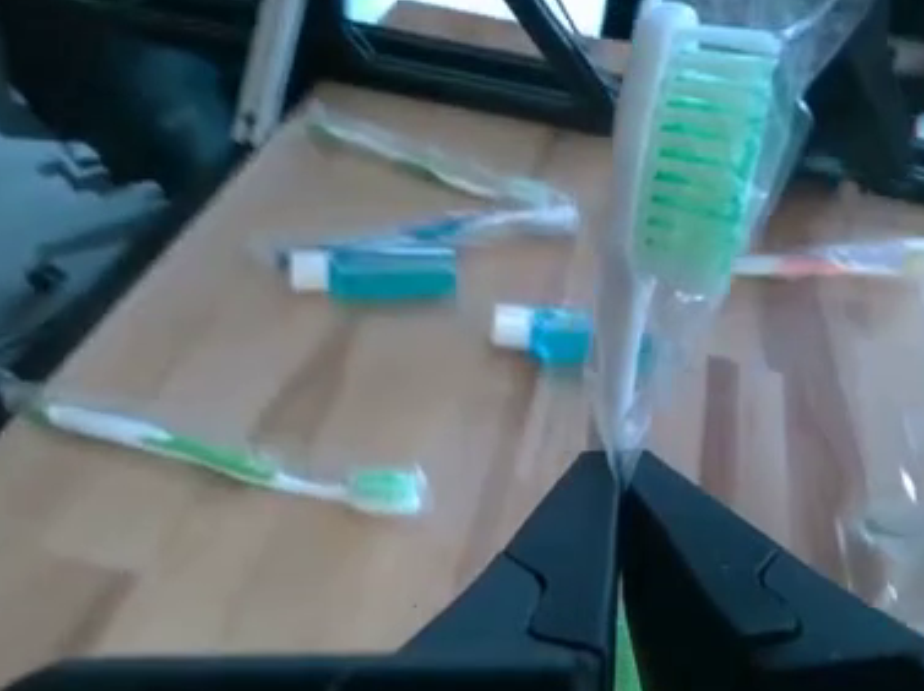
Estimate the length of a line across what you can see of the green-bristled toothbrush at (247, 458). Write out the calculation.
Actual size ≈ 19.6 cm
Opposite edges: (8, 406), (425, 498)
Apparent size = √((425 − 8)² + (498 − 406)²) = 427 px
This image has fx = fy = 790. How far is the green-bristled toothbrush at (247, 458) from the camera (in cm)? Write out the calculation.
Distance = focal length × actual size ÷ apparent size = 790 × 19.6 ÷ 427 = 36.3 cm
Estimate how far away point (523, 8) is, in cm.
56.6
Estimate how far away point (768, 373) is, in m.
0.45
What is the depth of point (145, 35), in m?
0.65
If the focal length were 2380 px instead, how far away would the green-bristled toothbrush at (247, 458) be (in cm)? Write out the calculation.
Distance = focal length × actual size ÷ apparent size = 2380 × 19.6 ÷ 427 = 109.2 cm
